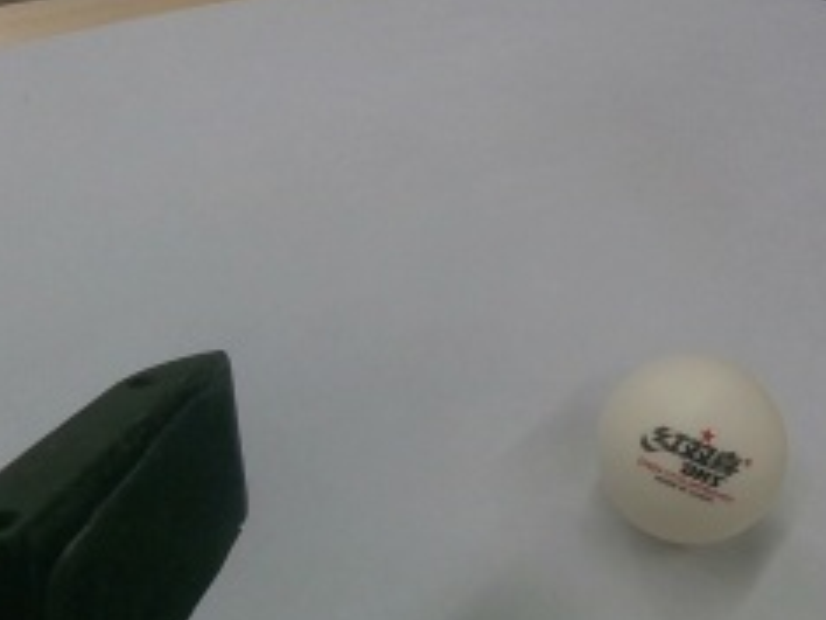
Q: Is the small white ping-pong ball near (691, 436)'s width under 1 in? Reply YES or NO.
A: NO
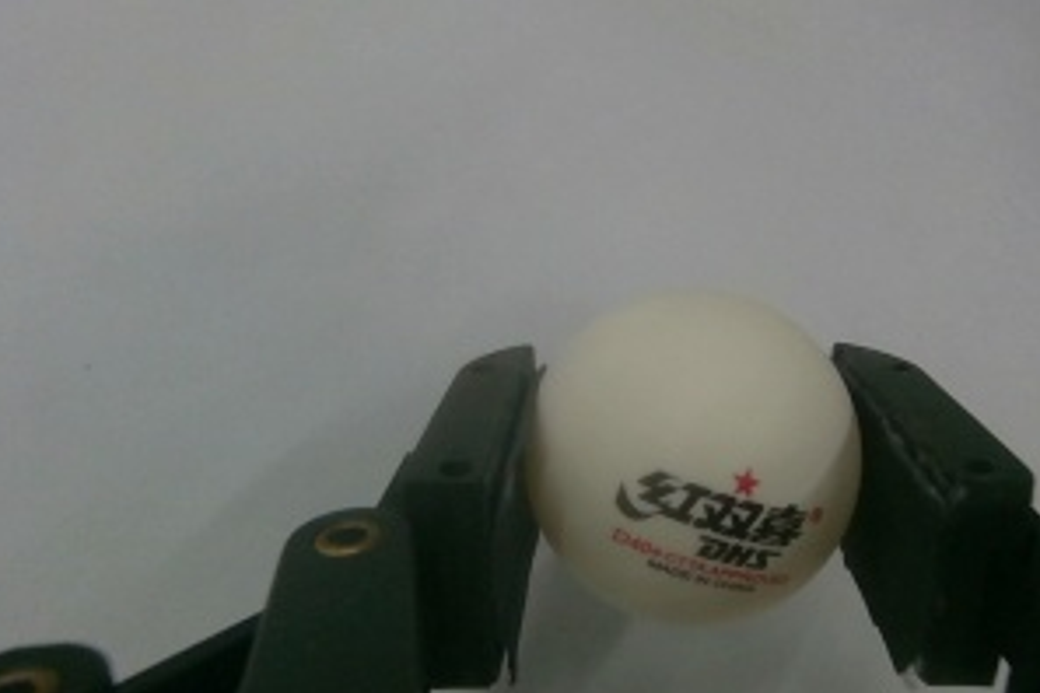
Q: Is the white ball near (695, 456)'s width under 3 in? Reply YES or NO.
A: YES
